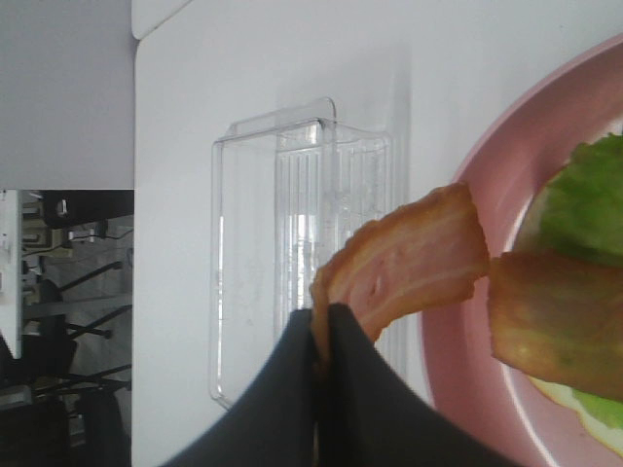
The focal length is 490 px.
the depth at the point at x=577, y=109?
0.178 meters.

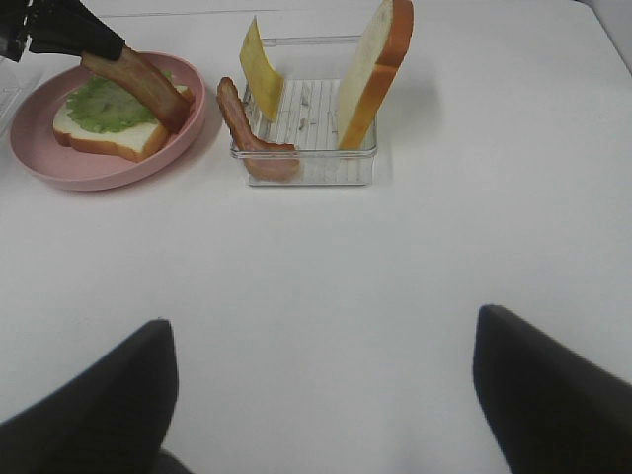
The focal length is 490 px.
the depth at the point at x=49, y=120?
0.552 meters.

